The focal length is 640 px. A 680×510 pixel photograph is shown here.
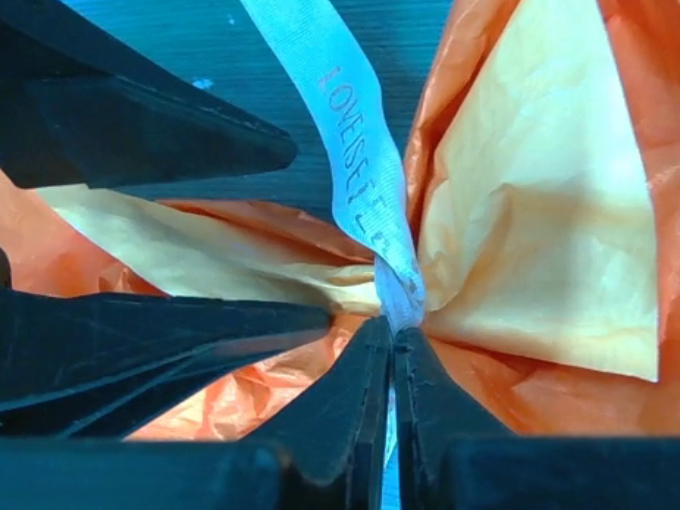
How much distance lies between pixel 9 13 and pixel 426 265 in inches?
4.01

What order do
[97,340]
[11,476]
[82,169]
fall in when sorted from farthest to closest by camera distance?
[82,169] > [97,340] > [11,476]

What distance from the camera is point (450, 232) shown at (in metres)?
0.15

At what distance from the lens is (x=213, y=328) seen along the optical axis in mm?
143

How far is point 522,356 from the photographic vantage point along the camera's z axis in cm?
16.7

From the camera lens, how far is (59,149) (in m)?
0.17

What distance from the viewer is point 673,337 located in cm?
16.6

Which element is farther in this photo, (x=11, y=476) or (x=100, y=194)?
(x=100, y=194)

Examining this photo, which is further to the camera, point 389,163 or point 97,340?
point 389,163

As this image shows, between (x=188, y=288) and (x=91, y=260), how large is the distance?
2.24 inches

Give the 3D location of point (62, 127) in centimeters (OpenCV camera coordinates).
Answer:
(-6.7, -3.1, 16.2)

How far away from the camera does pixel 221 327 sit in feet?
0.47

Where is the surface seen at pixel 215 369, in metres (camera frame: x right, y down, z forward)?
(-0.032, 0.030, 0.168)

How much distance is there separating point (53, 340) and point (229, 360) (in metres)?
0.06

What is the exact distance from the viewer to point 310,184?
0.779 feet

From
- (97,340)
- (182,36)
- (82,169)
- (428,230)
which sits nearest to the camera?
(97,340)

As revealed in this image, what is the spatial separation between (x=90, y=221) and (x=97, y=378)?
9.0cm

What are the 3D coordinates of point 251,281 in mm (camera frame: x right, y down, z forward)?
(-25, 8, 187)

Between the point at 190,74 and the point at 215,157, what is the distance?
80 mm

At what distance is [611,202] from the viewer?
13.3 cm

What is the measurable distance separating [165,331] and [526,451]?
0.362ft

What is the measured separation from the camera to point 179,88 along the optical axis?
6.53 inches

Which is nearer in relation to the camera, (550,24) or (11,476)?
(11,476)
